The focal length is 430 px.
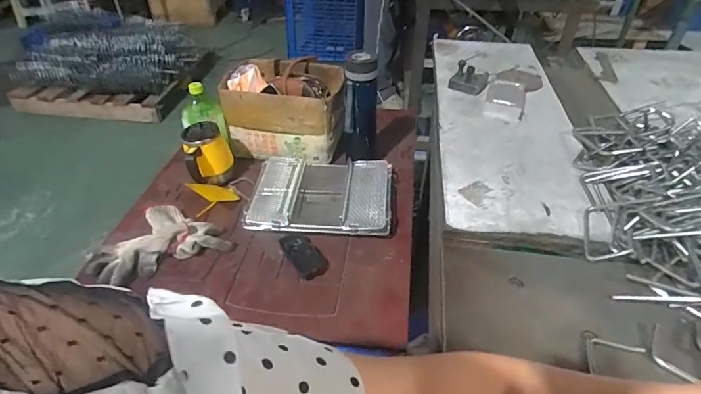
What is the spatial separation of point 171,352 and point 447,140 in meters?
0.586

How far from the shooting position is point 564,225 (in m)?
0.564

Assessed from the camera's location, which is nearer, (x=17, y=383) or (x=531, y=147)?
(x=17, y=383)

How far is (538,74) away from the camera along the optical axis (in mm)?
935

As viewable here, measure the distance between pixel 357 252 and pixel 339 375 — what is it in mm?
595

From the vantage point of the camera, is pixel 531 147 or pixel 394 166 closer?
pixel 531 147

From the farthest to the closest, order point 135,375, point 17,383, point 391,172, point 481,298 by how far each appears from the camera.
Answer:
point 391,172, point 481,298, point 135,375, point 17,383

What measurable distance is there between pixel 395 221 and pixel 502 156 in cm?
31.7

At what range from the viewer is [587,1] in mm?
1804

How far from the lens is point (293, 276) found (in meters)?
0.840

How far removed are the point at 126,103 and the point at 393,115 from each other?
6.395 ft

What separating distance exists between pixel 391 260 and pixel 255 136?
0.484 m

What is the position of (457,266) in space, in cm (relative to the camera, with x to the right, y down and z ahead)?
(12.8, 8.3, 51.1)

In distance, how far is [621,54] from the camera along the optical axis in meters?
1.030

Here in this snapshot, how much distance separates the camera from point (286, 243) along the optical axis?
87.4cm

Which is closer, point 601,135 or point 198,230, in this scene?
point 601,135

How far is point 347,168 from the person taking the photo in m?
1.044

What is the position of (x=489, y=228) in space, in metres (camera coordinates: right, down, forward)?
(0.180, 0.041, 0.555)

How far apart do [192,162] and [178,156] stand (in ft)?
0.592

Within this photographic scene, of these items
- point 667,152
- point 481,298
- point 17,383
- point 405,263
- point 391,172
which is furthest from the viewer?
point 391,172

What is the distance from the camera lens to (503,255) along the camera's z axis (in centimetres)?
51.3

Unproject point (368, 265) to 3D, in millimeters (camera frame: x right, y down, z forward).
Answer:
(36, 136, 851)

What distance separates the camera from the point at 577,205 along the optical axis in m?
0.593
